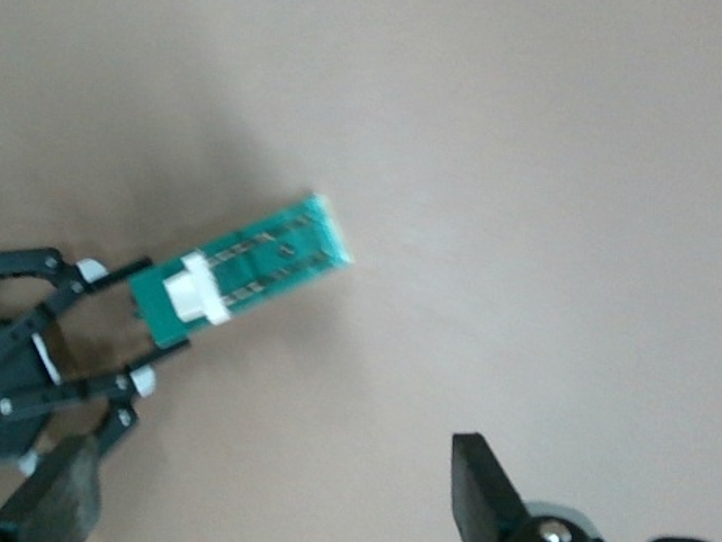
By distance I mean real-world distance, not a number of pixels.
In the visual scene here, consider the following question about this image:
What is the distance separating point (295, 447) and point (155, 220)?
16.4 cm

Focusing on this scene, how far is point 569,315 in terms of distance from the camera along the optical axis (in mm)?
384

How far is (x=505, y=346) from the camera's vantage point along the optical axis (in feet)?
1.25

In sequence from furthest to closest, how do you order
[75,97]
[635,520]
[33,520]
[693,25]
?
[635,520] > [693,25] > [75,97] > [33,520]

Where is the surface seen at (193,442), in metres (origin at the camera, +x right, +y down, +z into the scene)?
(-0.104, 0.106, 0.374)

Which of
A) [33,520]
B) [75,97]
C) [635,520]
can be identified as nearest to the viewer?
[33,520]

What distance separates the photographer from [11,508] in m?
0.12

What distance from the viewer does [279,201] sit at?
14.32 inches

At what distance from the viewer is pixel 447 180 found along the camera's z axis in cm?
37.0

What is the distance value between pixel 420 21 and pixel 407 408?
9.28 inches

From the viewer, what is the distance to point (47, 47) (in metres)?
0.34

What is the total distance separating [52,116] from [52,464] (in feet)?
0.93

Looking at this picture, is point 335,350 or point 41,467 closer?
point 41,467

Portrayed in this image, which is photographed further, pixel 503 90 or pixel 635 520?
pixel 635 520

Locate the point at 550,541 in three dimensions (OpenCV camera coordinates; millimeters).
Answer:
(32, 46, 108)

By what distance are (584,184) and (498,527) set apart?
29.8cm

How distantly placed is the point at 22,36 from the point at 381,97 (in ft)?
0.73

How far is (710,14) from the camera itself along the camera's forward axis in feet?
1.22

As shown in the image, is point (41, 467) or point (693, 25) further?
point (693, 25)

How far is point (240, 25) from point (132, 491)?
0.29m

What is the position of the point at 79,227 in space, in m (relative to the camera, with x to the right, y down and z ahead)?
(-0.172, -0.026, 0.356)

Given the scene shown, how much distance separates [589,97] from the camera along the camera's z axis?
0.37 meters

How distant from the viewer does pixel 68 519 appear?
0.13m
